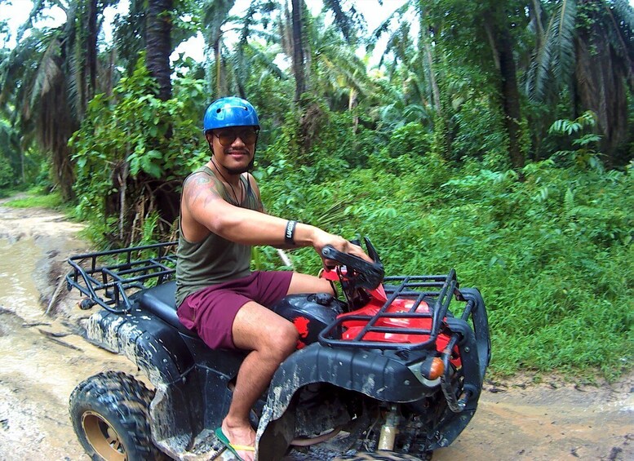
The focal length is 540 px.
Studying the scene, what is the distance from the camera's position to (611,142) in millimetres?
11336

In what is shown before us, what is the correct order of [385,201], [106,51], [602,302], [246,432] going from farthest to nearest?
[106,51], [385,201], [602,302], [246,432]

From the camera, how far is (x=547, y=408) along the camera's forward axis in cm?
352

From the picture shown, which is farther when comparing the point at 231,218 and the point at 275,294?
the point at 275,294

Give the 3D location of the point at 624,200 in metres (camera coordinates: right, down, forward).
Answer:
(3.58, -0.35, 6.26)

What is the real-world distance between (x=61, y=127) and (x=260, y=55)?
37.6 feet

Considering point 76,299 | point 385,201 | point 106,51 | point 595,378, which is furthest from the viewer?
point 106,51

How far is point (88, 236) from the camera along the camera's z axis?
7.75 m

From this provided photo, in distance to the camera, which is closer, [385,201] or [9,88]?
[385,201]

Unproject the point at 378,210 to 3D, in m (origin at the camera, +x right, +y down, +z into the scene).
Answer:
(0.73, -0.23, 6.45)

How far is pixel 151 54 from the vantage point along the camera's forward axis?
679cm

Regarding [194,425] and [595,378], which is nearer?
[194,425]

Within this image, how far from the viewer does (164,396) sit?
2.65 m

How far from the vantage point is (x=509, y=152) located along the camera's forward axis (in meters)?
9.35

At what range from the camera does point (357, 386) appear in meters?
2.04

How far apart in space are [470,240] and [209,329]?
3.88 m

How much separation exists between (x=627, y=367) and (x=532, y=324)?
0.75 metres

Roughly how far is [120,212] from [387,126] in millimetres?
14925

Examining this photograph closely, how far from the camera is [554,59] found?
10844mm

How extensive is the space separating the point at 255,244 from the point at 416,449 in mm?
1147

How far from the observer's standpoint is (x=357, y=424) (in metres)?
2.44

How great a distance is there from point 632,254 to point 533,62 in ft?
25.4

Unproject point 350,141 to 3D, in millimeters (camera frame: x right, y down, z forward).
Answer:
(977, -2599, 15703)
